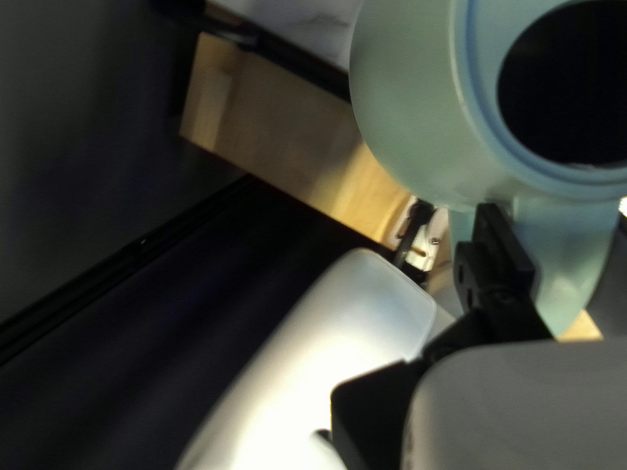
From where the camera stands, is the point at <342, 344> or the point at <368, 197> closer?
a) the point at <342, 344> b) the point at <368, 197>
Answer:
a
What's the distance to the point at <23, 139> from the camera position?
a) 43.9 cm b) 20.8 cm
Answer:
a
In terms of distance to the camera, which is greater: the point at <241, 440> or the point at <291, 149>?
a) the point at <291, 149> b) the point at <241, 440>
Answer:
a
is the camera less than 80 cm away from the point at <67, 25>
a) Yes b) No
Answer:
a
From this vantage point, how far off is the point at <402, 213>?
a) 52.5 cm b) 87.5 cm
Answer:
a
